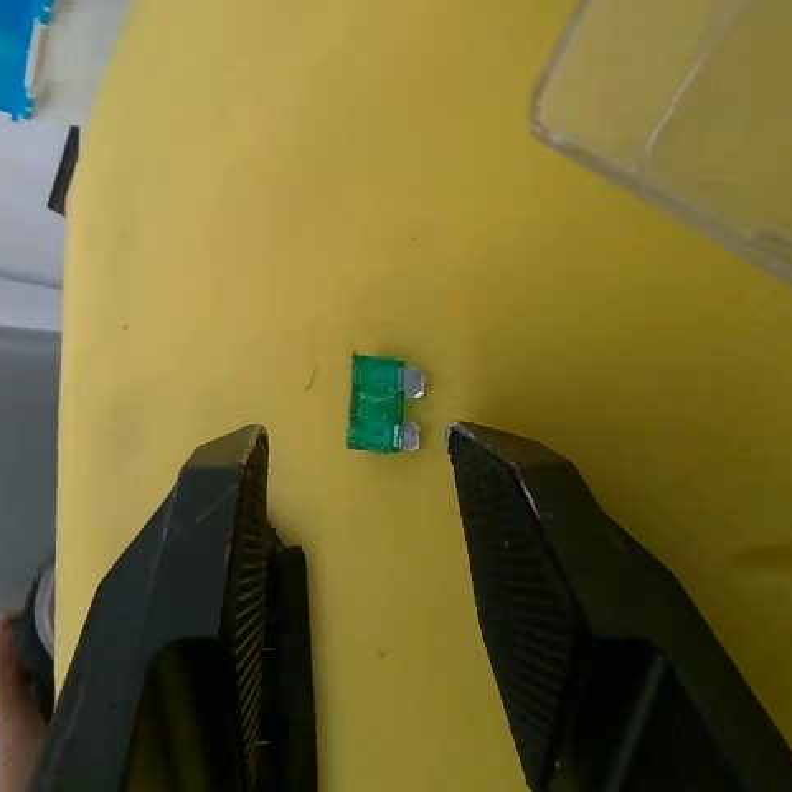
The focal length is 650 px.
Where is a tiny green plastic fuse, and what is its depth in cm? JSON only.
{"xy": [380, 405], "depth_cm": 11.4}
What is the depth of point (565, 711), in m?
0.064
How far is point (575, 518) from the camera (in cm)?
6.9
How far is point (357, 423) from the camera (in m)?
0.116
